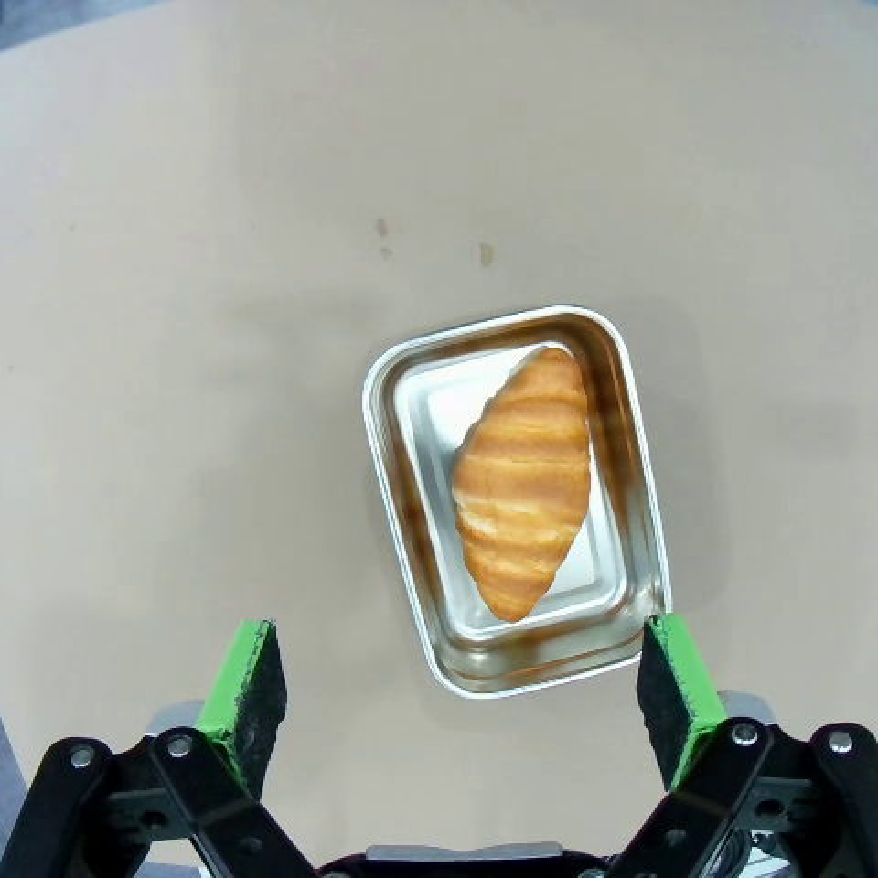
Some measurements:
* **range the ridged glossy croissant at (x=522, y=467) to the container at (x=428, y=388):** 2.8 inches.
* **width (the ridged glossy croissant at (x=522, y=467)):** 2.7 inches.
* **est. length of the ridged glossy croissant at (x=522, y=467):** 5.2 inches.
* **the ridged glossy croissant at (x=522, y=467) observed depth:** 12.6 inches.
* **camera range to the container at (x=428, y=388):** 14.0 inches.
